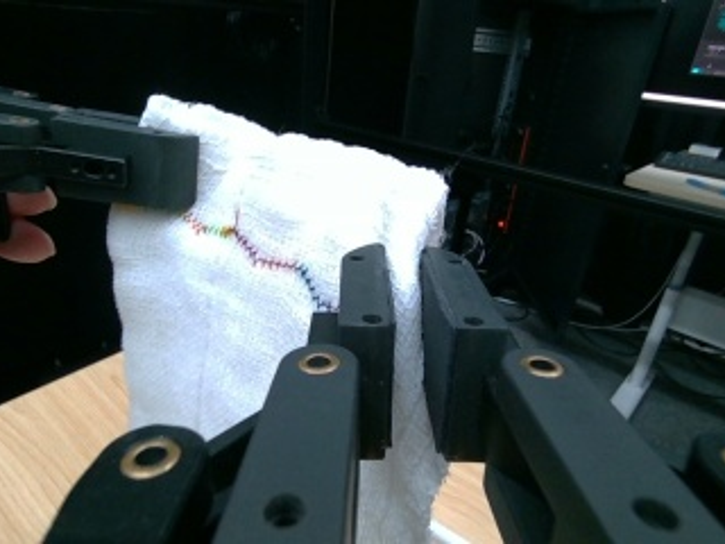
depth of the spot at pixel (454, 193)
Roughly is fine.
1.8 m

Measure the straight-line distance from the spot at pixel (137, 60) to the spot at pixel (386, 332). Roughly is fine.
1.3 m

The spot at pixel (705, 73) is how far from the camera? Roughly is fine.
1.3 m

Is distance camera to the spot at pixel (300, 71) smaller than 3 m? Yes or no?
yes

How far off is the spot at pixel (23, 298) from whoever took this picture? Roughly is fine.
1.3 m

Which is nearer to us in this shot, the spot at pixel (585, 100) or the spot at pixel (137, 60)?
the spot at pixel (137, 60)

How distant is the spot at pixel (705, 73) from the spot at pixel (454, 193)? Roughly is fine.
0.8 m

